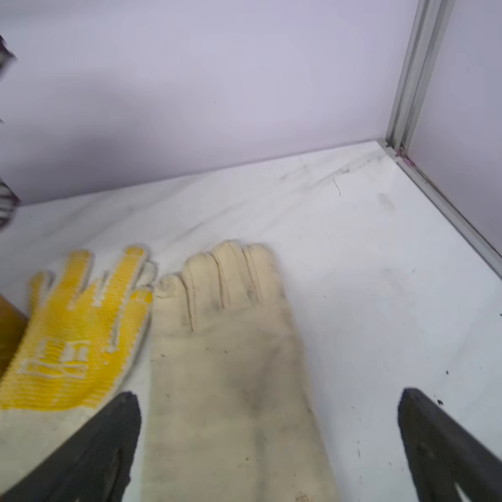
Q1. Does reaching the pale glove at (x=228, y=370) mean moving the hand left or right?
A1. left

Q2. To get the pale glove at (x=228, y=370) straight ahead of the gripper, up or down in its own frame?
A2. down

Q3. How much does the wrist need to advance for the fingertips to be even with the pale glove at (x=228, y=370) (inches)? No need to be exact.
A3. 4

